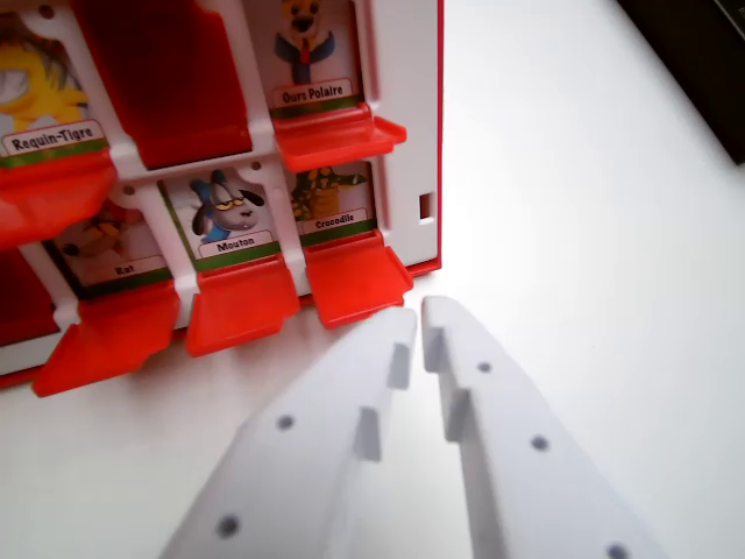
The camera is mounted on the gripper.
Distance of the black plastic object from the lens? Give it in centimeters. 17.7
